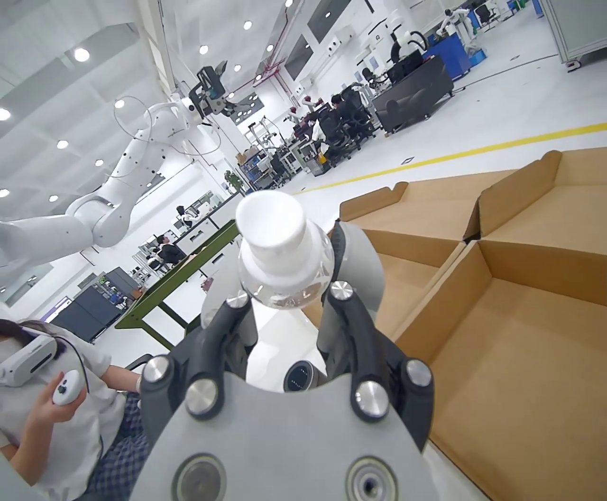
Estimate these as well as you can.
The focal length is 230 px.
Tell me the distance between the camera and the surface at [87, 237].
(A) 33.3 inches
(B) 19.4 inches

B

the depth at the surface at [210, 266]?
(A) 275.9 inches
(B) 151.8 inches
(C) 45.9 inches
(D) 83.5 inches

D

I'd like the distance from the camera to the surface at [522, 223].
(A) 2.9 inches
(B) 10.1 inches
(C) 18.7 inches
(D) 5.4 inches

B

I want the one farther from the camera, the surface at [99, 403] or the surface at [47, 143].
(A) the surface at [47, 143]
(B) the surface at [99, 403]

A

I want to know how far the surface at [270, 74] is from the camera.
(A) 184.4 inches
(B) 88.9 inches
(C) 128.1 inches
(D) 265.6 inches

D

